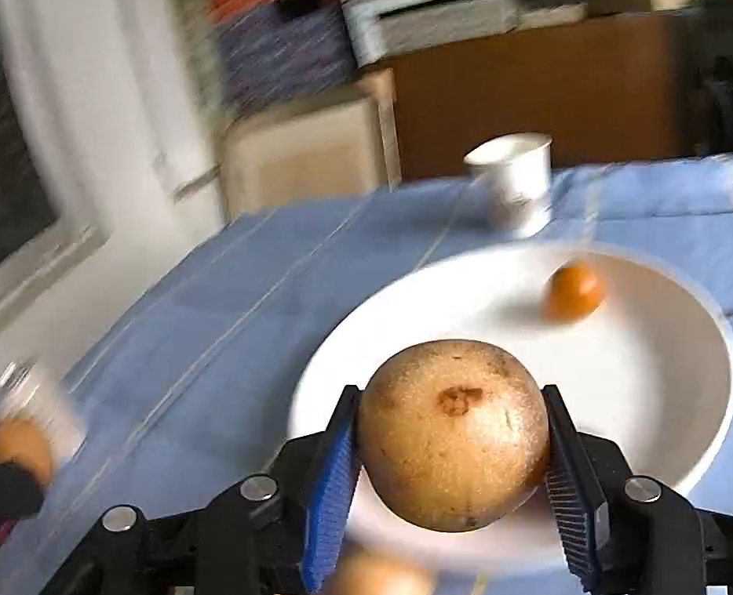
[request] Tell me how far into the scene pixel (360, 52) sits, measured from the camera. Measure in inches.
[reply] 52.1 in, roughly.
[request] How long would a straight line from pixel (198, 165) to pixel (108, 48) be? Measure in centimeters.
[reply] About 54.7 cm apart.
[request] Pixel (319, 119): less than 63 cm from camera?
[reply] Nope
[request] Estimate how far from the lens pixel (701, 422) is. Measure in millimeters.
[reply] Looks like 189 mm.
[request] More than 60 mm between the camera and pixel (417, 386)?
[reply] Yep
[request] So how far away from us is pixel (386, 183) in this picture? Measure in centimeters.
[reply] Its depth is about 136.8 cm.
